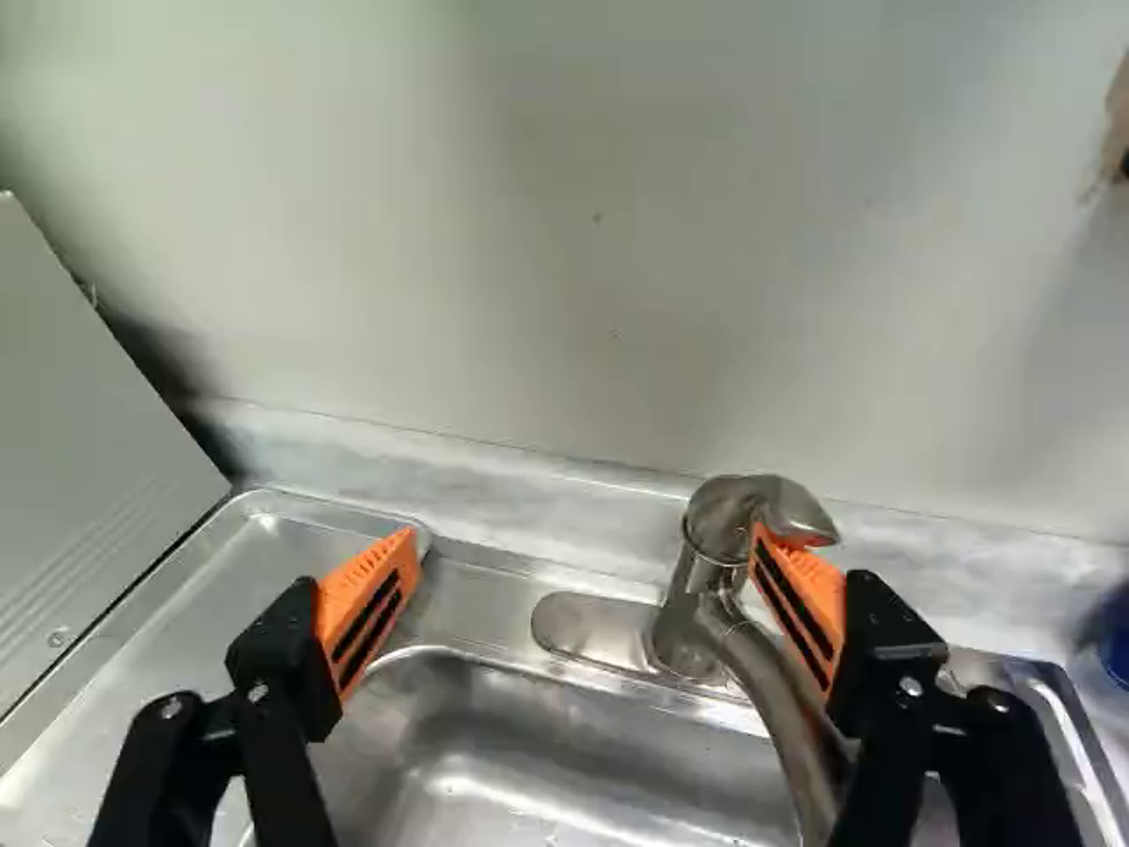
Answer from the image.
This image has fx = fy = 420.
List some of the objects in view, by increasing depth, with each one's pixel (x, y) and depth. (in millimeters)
1. metal faucet: [701, 629]; 238 mm
2. stainless steel sink: [466, 729]; 406 mm

